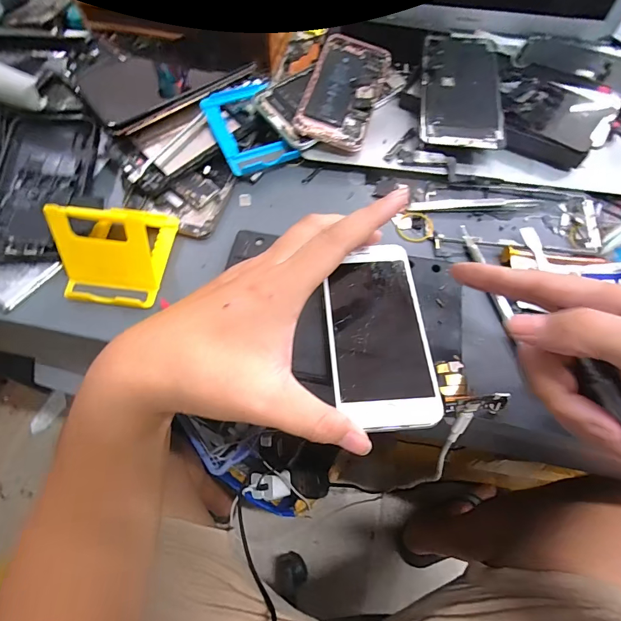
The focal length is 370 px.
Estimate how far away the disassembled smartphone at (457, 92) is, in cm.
35.7
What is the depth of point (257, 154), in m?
0.340
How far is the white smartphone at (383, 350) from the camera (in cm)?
25.2
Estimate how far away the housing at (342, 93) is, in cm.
35.6
